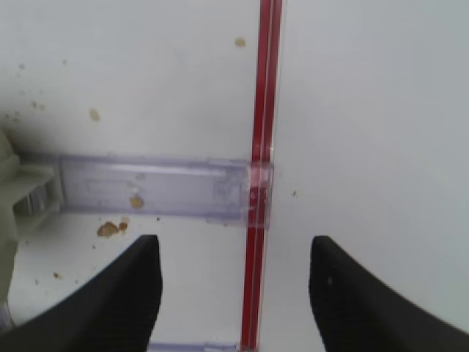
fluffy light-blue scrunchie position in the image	Not in this picture.
